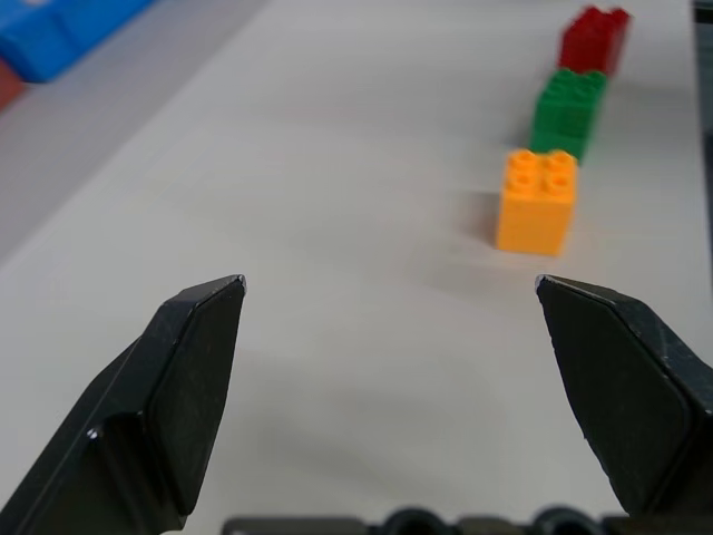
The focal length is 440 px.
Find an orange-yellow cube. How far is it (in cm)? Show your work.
Position in the image: (536, 201)
Endpoints: (531, 253), (543, 154)
Size in pixels = √((543 − 531)² + (253 − 154)²) = 100 px
Actual size ≈ 4.6 cm
Depth = focal length × actual size ÷ size in pixels = 440 × 4.6 ÷ 100 = 20.2 cm
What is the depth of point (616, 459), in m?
0.07
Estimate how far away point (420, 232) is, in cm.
22.7
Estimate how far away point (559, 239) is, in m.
0.20
